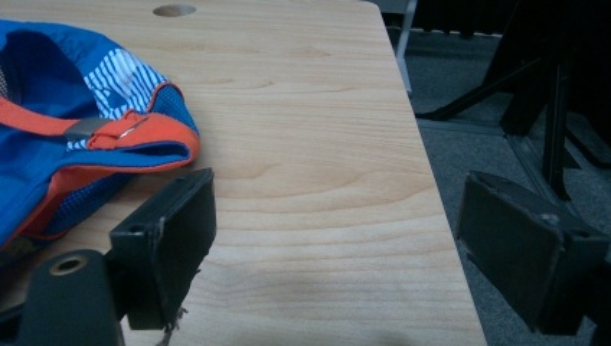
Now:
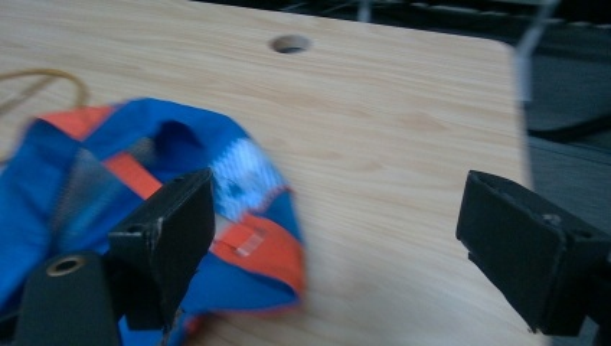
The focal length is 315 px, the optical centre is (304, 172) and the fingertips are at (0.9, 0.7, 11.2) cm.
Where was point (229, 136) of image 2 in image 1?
[101, 51]
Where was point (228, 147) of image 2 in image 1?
[101, 60]
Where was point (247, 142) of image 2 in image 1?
[120, 50]
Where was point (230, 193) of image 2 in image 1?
[107, 104]
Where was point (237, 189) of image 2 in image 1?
[115, 99]
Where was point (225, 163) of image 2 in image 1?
[97, 73]
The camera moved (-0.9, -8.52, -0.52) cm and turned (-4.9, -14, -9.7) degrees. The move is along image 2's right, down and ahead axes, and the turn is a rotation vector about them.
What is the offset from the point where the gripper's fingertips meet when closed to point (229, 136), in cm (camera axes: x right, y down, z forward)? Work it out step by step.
Match in image 1: (101, 51)
Lens distortion: small
Without the rotation = (101, 51) rotated by (4.9, 14, 9.7) degrees = (214, 10)
Parallax in y = 10 - 136 = -126 px
Pixels from centre = 10 - 172 = -162 px
Depth = (focal length * move down - pixels from centre * move ahead) / parallax = (315 * (-8.52) - (-162) * (-0.52)) / (-126) = (-2683.8 - 84.24) / (-126) = -2768.04 / (-126) = 22.0 cm
Right of the camera = (x - centre x) * depth / focal length = (229 - 304) * 22.0 / 315 = -5.2 cm
Down from the camera = (y - centre y) * depth / focal length = (136 - 172) * 22.0 / 315 = -2.5 cm
Offset = (right, down, depth) - fingertips = (-5.2, -2.5, 22.0) - (0.9, 0.7, 11.2) = (-6.1, -3.2, 10.8) cm
Between the fingers? no
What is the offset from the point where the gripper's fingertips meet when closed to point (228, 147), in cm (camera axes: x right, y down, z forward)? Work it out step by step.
Match in image 1: (101, 60)
Lens distortion: small
Without the rotation = (101, 60) rotated by (4.9, 14, 9.7) degrees = (213, 18)
Parallax in y = 18 - 147 = -129 px
Pixels from centre = 18 - 172 = -154 px
Depth = (focal length * move down - pixels from centre * move ahead) / parallax = (315 * (-8.52) - (-154) * (-0.52)) / (-129) = (-2683.8 - 80.08) / (-129) = -2763.88 / (-129) = 21.4 cm
Right of the camera = (x - centre x) * depth / focal length = (228 - 304) * 21.4 / 315 = -5.2 cm
Down from the camera = (y - centre y) * depth / focal length = (147 - 172) * 21.4 / 315 = -1.7 cm
Offset = (right, down, depth) - fingertips = (-5.2, -1.7, 21.4) - (0.9, 0.7, 11.2) = (-6.1, -2.4, 10.2) cm
Between the fingers? no
